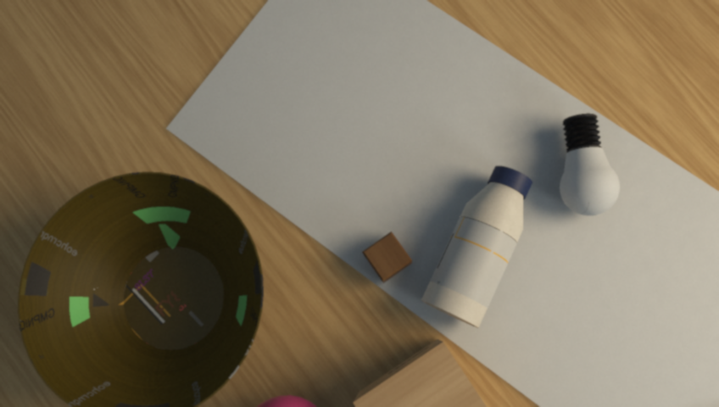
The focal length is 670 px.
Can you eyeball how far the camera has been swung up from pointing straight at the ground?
11°
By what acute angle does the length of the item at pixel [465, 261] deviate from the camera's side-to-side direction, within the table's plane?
64°
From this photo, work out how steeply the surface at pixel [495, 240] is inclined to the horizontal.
17°
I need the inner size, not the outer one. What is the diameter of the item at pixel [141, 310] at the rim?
16.7 centimeters
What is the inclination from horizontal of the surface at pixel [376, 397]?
0°
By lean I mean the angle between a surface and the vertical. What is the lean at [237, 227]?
26°
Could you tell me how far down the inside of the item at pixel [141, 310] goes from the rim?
6.8 centimeters
